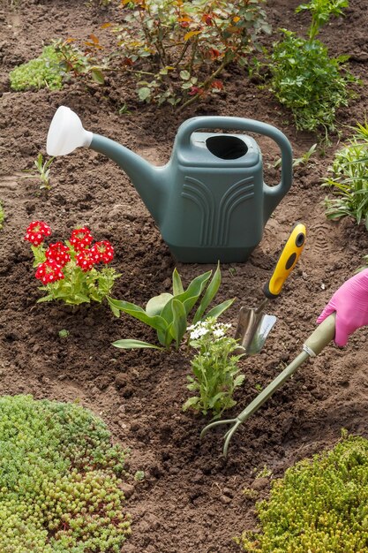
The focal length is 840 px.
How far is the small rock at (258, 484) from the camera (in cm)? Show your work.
Edges: (252, 483), (268, 483)
Real size ~ 5.9 cm
Size in the image = 268 - 252 = 16 px
Depth = focal length * real size / size in the image = 840 * 5.9 / 16 = 309.8 cm
